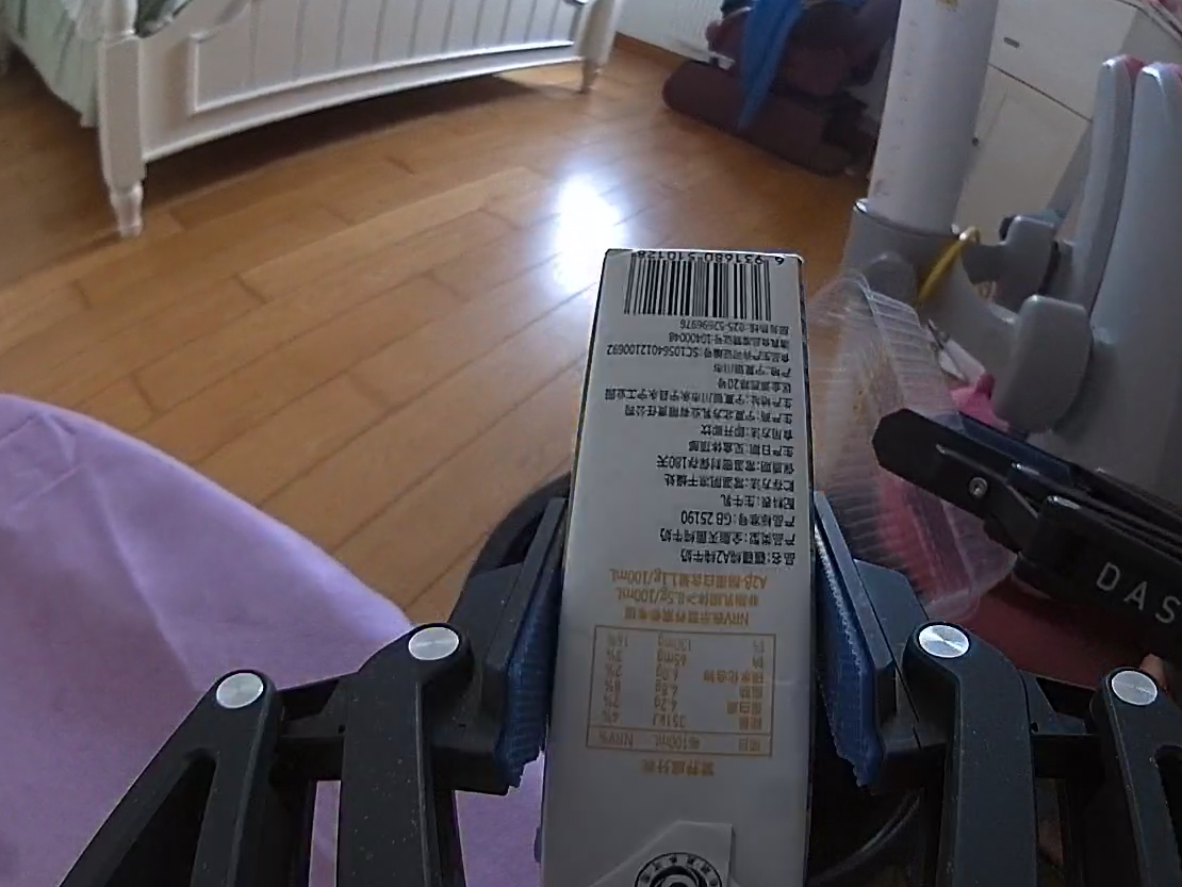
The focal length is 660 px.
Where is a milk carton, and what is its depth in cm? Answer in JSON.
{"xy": [690, 569], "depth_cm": 9.5}
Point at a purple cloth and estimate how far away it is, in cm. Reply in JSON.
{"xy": [142, 611], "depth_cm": 13.2}
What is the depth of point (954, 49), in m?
0.42
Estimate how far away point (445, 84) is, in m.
2.13
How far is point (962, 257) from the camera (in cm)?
51.8
